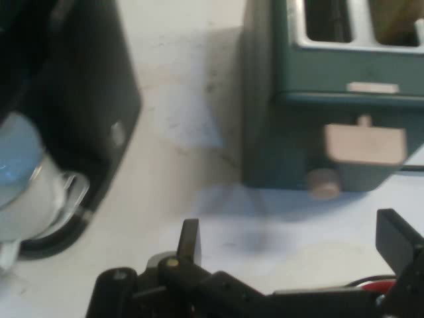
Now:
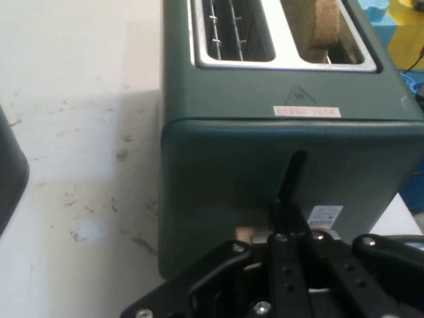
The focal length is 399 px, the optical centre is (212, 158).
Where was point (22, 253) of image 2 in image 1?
[143, 160]
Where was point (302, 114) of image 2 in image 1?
[369, 90]
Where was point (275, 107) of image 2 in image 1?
[350, 83]
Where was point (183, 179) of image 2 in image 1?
[278, 127]
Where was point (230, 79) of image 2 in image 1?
[319, 59]
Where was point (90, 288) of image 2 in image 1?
[192, 188]
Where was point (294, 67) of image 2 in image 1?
[369, 48]
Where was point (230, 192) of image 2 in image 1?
[308, 137]
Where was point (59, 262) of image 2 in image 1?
[170, 168]
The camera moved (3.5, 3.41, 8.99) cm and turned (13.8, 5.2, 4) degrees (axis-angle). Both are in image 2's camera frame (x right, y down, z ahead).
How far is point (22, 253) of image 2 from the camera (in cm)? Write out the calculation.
Match in image 1: (143, 160)
Lens distortion: small
With the camera's turn undone = (143, 160) rotated by (-13.8, -5.2, -4) degrees = (106, 266)
Parallax in x = 106 − 22 = 84 px
Pixels from centre = 106 − 212 = -106 px
Depth = (focal length × move right − pixels from centre × move ahead) ÷ parallax = (399 × 3.5 − (-106) × 8.99) ÷ 84 = (1396.5 − (-952.94)) ÷ 84 = 2349.44 ÷ 84 = 28.0 cm
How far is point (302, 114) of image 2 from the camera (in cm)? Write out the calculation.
Match in image 1: (369, 90)
Lens distortion: small
With the camera's turn undone = (369, 90) rotated by (-13.8, -5.2, -4) degrees = (325, 178)
Parallax in y = 178 − 114 = 64 px
Pixels from centre = 178 − 158 = 20 px
Depth = (focal length × move down − pixels from centre × move ahead) ÷ parallax = (399 × 3.41 − 20 × 8.99) ÷ 64 = (1360.59 − 179.8) ÷ 64 = 1180.79 ÷ 64 = 18.4 cm
